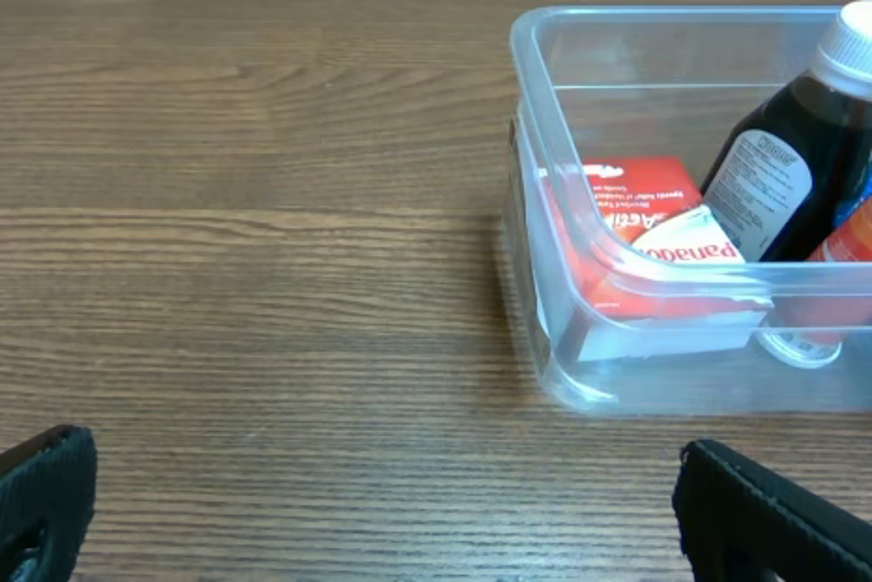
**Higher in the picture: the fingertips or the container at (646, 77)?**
the container at (646, 77)

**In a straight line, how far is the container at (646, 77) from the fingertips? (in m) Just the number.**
0.221

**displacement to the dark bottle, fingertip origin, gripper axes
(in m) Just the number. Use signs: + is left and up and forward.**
-0.155, 0.003, 0.148

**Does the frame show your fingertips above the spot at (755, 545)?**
yes

